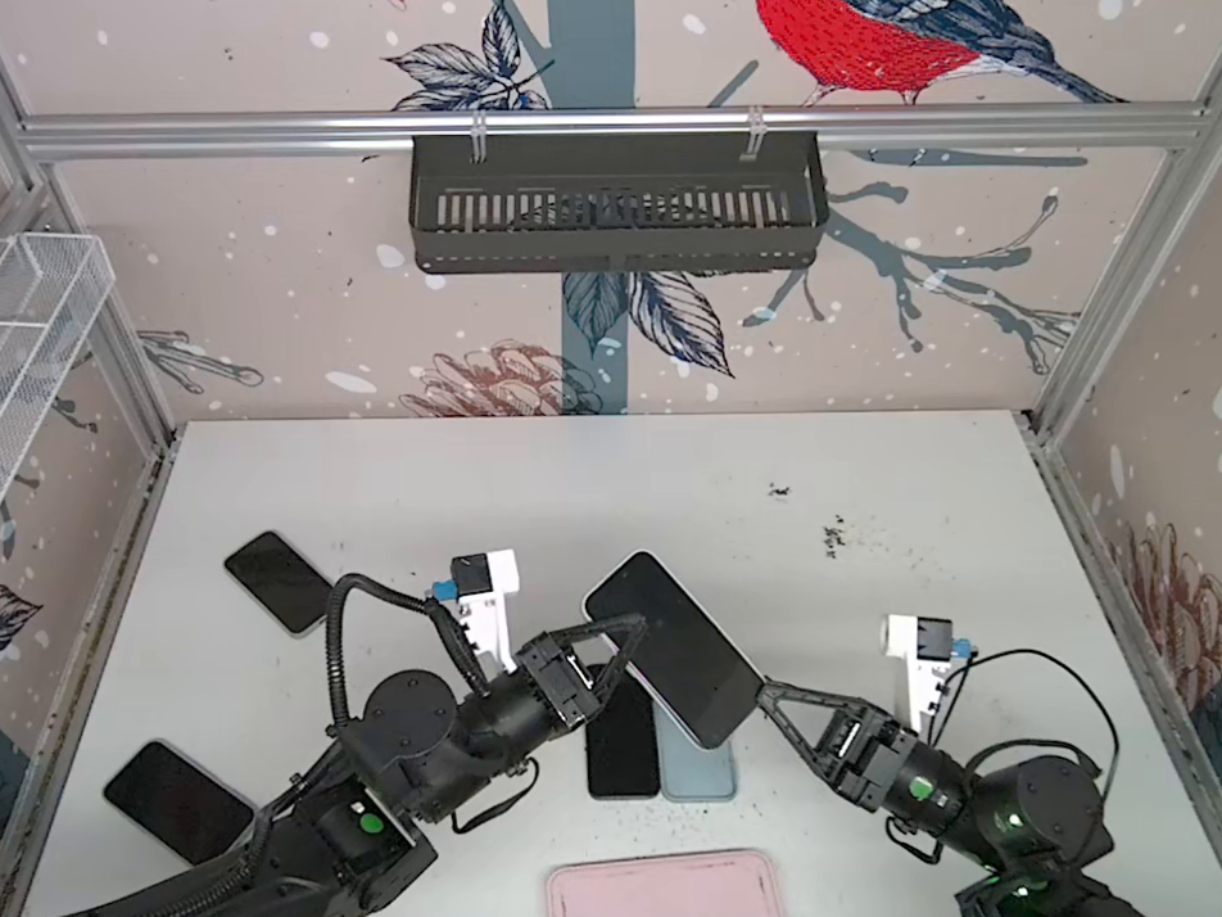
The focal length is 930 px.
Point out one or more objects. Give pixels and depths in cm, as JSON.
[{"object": "pink phone case", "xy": [701, 909], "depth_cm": 80.8}, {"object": "black phone", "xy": [171, 782], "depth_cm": 92.4}]
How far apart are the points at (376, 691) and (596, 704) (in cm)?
15.7
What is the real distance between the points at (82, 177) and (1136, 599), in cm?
129.8
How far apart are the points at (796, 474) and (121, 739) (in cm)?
84.3
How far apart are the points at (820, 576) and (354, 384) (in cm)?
65.0
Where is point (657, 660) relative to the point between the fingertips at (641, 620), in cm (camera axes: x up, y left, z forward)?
-3.0, -1.3, 0.5
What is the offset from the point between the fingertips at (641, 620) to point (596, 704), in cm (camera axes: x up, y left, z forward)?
-5.2, 3.6, -4.9
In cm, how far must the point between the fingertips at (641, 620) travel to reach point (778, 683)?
11.5
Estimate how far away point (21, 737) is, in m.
0.983
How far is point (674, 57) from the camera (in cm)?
94.3
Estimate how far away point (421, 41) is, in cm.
93.3
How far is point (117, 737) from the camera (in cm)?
96.4
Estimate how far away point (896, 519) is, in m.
1.148
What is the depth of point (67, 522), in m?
1.169
